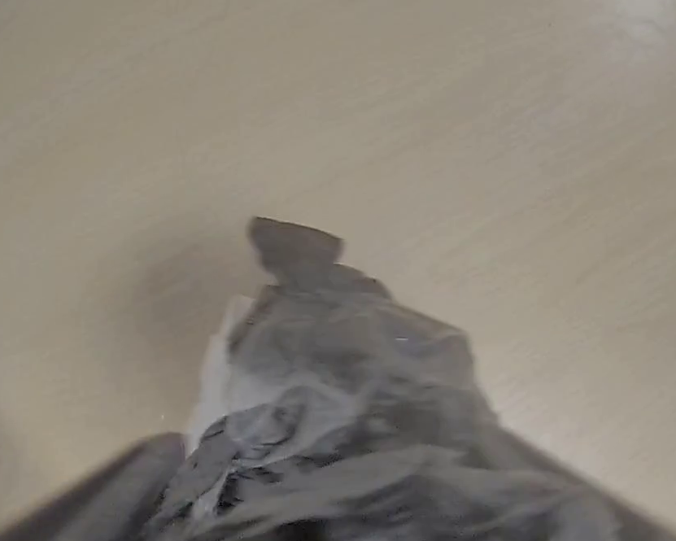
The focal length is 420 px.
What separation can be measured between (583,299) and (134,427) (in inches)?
9.26

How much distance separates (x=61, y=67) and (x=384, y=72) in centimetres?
27.0

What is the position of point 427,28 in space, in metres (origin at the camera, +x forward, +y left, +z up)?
(0.249, -0.061, 0.158)

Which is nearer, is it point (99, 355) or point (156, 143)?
point (99, 355)

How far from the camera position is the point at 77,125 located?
262 millimetres

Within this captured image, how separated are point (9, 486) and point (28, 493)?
0.055ft

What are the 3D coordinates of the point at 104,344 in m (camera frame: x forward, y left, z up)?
(0.215, 0.129, -0.043)

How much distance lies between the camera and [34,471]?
199 millimetres

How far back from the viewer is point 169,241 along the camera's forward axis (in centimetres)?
22.7

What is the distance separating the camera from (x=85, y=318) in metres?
0.221

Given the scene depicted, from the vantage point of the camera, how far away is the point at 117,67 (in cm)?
27.4

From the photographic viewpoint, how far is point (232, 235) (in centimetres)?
22.4

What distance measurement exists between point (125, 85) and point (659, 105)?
0.364 m

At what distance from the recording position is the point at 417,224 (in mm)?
213

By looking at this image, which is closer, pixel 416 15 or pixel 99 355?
pixel 99 355

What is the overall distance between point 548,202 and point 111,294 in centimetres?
24.6

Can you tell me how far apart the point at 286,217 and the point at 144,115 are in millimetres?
132

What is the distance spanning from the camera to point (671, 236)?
0.641 ft

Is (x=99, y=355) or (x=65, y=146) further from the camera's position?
(x=65, y=146)

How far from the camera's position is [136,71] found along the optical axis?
10.61 inches

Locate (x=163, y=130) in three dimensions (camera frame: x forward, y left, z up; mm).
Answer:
(250, 113, 89)
